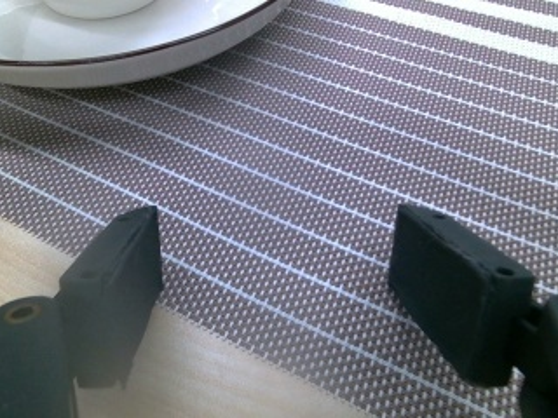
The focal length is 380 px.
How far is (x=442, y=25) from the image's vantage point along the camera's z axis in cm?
17.2

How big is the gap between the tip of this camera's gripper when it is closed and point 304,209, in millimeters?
13

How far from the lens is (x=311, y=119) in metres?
0.139

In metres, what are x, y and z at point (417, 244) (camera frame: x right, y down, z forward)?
(0.030, 0.008, 0.085)

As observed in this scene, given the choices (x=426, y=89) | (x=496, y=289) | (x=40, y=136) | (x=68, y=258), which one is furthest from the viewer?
(x=426, y=89)

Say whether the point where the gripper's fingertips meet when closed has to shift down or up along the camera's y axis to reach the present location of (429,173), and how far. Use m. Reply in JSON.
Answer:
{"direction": "up", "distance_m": 0.018}

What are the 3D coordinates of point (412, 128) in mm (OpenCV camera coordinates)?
(47, -29, 140)

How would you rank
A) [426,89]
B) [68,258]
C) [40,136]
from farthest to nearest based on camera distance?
[426,89], [40,136], [68,258]

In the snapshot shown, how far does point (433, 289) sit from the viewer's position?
8.1 cm

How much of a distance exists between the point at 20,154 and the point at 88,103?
31mm

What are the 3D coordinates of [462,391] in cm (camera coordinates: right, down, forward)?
(4.5, 4.5, 9.7)

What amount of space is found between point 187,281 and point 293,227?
36mm

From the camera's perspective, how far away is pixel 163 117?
0.136 m

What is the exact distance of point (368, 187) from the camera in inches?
4.95

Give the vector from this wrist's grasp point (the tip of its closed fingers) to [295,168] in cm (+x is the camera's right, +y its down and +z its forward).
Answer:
(0.7, -2.0, 1.5)

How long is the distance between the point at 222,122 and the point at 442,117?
80 mm

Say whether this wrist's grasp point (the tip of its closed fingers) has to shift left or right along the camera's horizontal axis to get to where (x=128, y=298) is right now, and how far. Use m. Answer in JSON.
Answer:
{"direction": "left", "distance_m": 0.025}

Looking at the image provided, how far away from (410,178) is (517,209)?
1.30 inches

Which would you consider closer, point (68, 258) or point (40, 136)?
point (68, 258)

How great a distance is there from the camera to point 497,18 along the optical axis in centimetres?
17.7

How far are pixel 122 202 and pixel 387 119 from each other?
97 mm

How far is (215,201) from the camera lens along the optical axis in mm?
119

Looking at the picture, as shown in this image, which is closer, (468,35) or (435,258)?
(435,258)

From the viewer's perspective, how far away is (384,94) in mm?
148

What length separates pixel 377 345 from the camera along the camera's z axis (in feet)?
0.331

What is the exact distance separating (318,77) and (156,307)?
0.105m

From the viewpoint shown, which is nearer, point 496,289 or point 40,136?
point 496,289
